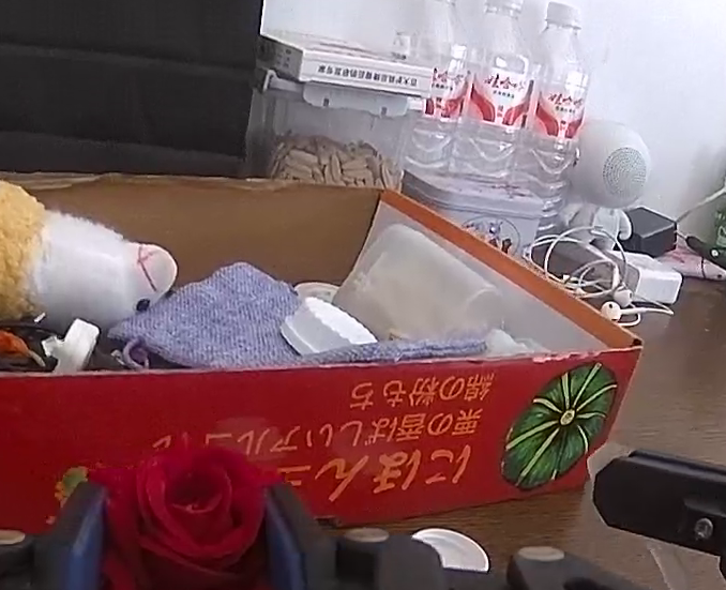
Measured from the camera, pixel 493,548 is 29.2 cm away.
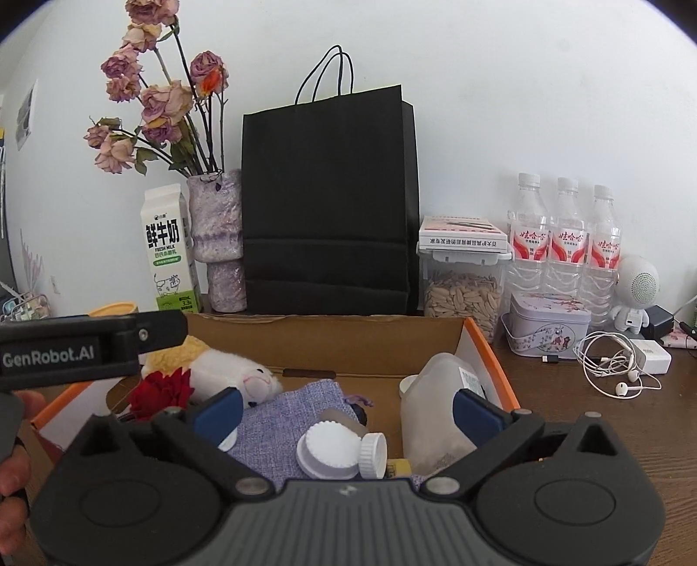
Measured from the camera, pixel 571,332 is 33.2 cm away.
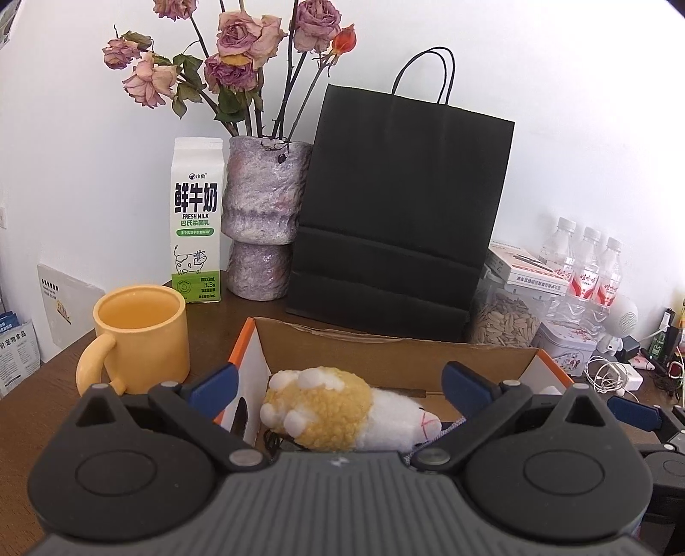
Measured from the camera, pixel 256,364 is 27.6 cm away.
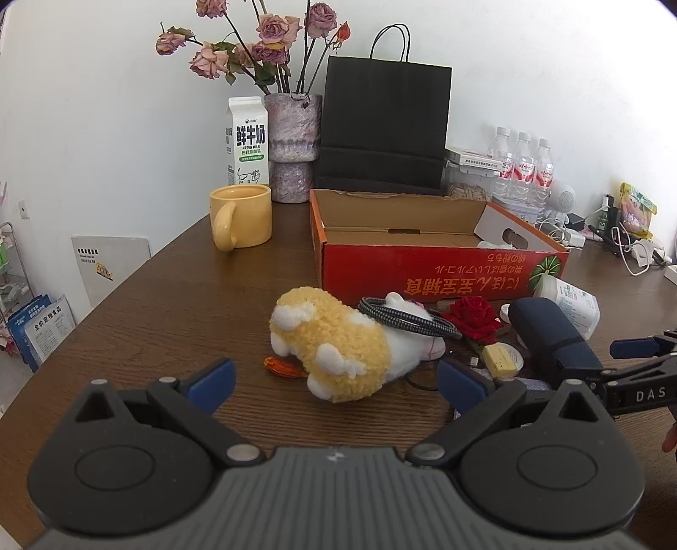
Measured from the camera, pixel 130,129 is 70.0 cm away.
